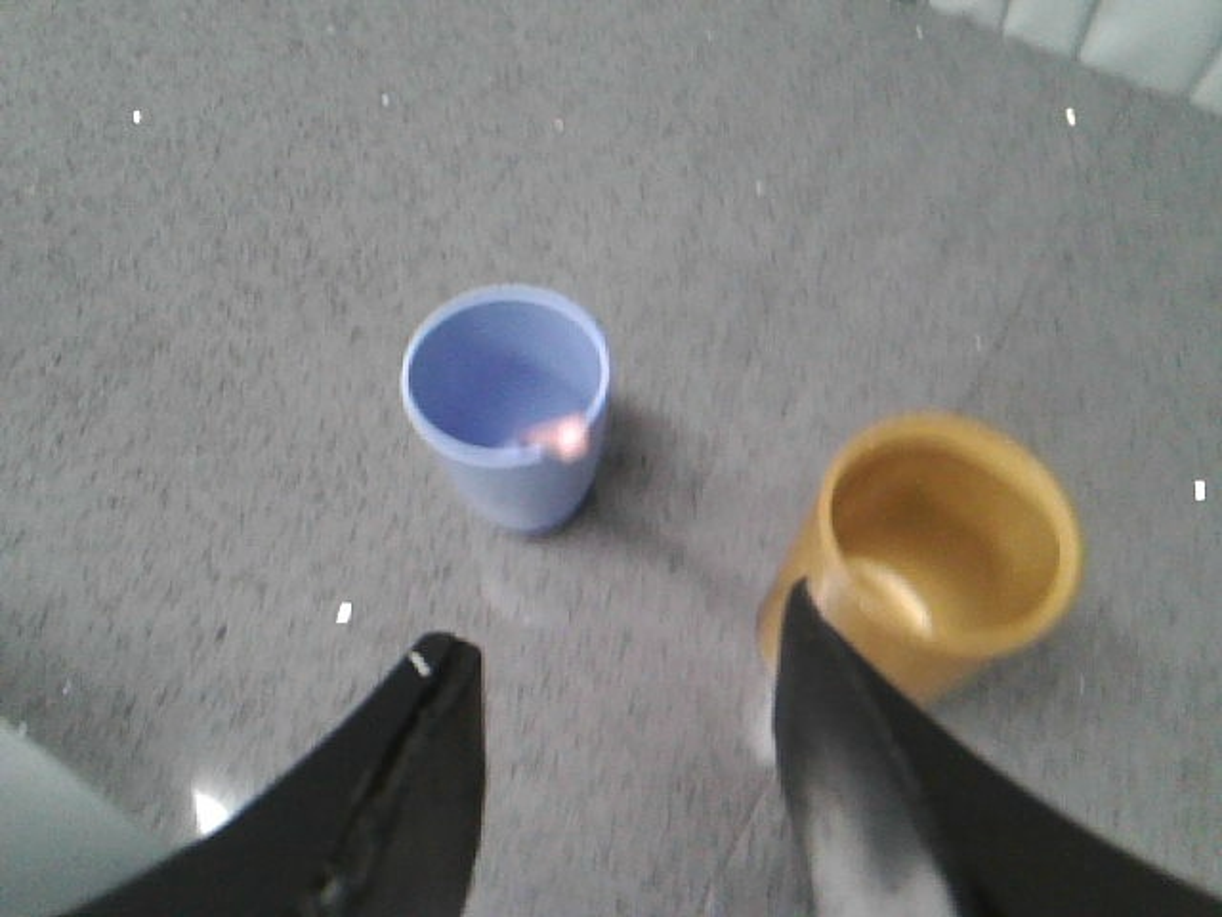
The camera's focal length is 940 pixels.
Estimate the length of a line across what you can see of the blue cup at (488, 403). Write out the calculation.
Actual size ≈ 7.6 cm
Endpoints: (401, 391), (603, 420)
Size in the image = √((603 - 401)² + (420 - 391)²) = 204 px
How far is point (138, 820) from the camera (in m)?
0.377
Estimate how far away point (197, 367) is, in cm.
47.9
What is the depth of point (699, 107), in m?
0.570
